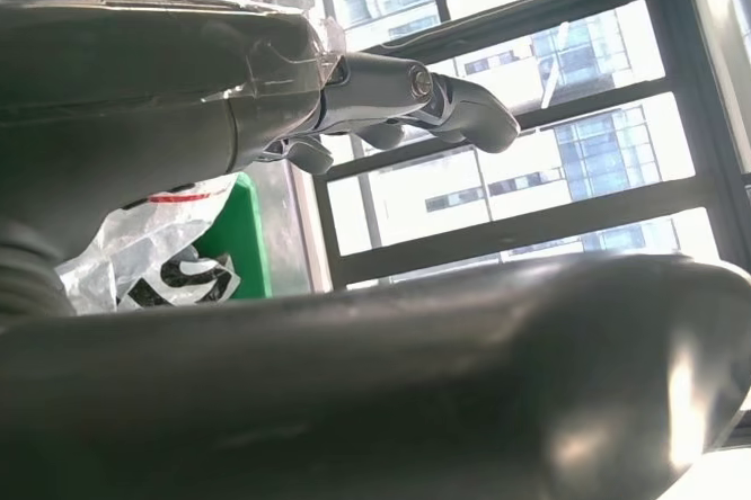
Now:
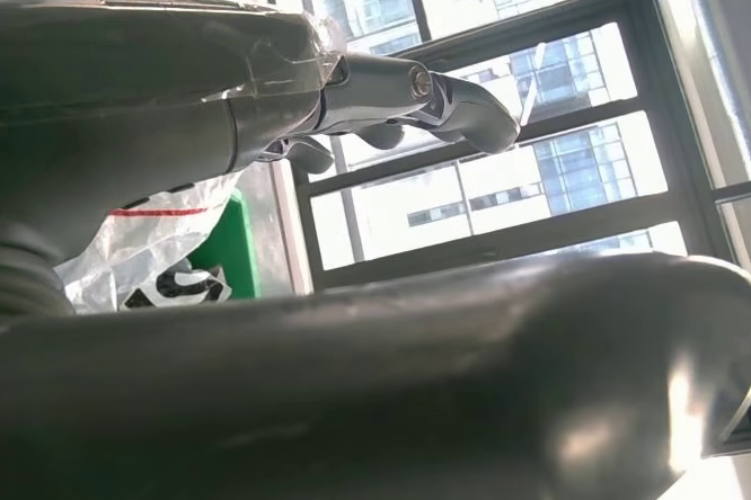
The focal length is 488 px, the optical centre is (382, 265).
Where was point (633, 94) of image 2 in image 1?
[660, 74]
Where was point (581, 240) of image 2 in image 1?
[602, 226]
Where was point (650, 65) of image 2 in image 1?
[679, 45]
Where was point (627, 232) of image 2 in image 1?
[651, 218]
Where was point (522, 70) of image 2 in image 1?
[544, 51]
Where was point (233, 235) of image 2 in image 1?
[241, 223]
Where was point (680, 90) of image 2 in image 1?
[710, 70]
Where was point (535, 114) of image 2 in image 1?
[556, 96]
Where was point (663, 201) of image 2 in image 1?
[690, 186]
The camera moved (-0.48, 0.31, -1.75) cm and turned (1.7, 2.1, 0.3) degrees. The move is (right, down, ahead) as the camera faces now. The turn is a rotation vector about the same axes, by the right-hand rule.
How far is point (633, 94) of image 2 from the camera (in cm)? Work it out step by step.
In image 1: (660, 74)
Lens distortion: small
Without the rotation = (660, 74) rotated by (-1.7, -2.1, -0.3) degrees = (633, 93)
Shift in y = 93 - 94 = -1 px, too small to triangulate
Depth by eye ≈ 228.3 cm
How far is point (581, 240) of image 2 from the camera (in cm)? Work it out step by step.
In image 1: (602, 226)
Lens distortion: small
Without the rotation = (602, 226) rotated by (-1.7, -2.1, -0.3) degrees = (580, 240)
Shift in x = 580 - 581 = -1 px, too small to triangulate
Depth by eye ≈ 230.6 cm
